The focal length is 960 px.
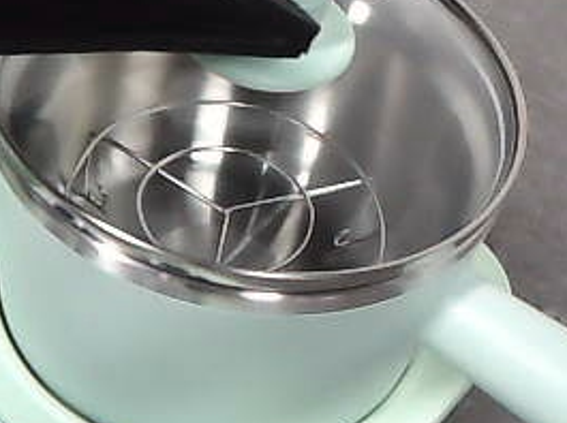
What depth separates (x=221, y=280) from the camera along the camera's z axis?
23.5 cm

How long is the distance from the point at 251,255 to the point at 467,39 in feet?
0.32

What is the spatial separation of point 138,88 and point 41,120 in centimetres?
4.1

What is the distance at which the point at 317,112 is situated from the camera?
340 mm

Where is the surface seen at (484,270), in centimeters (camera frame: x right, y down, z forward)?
(7.1, 2.1, 35.3)

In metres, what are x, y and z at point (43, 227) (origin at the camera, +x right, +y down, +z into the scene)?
(-0.063, 0.004, 0.250)

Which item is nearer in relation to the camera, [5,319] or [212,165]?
[5,319]

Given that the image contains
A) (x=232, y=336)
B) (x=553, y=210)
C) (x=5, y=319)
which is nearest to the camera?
(x=232, y=336)

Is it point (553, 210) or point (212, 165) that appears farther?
point (553, 210)

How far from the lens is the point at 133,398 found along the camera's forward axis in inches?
10.99

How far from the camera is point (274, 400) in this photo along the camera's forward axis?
27.6cm

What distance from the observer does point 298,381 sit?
27.0cm

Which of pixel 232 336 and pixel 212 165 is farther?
pixel 212 165

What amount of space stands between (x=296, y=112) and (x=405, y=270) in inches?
4.26

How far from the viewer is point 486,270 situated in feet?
1.17

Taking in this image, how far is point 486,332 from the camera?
0.27 m

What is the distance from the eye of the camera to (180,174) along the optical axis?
1.119 ft

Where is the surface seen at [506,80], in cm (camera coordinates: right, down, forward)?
(6.5, -3.8, 29.9)

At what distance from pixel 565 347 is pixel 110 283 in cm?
12.6

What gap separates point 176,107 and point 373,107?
67mm

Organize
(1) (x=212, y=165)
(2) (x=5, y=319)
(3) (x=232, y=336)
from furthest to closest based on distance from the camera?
1. (1) (x=212, y=165)
2. (2) (x=5, y=319)
3. (3) (x=232, y=336)

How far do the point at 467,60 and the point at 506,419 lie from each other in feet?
0.53

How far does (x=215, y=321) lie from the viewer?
24.4 centimetres
